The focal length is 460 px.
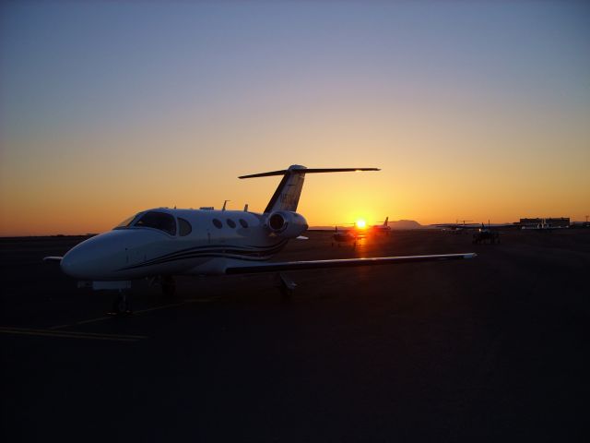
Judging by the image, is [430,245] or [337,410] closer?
[337,410]

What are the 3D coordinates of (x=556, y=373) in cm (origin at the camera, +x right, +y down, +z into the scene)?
(326, 189, 578)

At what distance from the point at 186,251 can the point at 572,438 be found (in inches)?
383

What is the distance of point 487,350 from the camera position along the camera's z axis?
692cm

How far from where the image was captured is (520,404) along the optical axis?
4.71 meters

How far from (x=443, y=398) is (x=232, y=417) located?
2224 millimetres

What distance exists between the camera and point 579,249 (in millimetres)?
36781

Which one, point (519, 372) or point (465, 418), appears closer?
point (465, 418)

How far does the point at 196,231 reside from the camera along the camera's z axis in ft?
41.3

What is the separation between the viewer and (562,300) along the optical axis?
1162 cm

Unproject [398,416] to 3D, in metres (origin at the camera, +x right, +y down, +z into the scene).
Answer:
(0.99, 1.86, 4.41)

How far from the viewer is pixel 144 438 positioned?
402cm

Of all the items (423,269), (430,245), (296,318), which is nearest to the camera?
(296,318)

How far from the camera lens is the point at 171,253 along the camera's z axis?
11617mm

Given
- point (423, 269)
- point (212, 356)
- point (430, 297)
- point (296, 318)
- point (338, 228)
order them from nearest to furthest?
point (212, 356)
point (296, 318)
point (430, 297)
point (423, 269)
point (338, 228)

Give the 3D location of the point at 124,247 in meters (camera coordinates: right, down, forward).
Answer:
(-3.78, 0.58, 10.29)

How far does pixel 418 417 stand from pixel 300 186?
45.6 ft

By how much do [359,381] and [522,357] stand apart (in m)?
2.63

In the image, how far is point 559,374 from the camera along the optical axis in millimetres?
5738

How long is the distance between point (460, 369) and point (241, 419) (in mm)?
3069

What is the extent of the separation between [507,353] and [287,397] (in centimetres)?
361

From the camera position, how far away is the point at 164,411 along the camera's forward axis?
465cm

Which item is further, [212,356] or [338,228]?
[338,228]
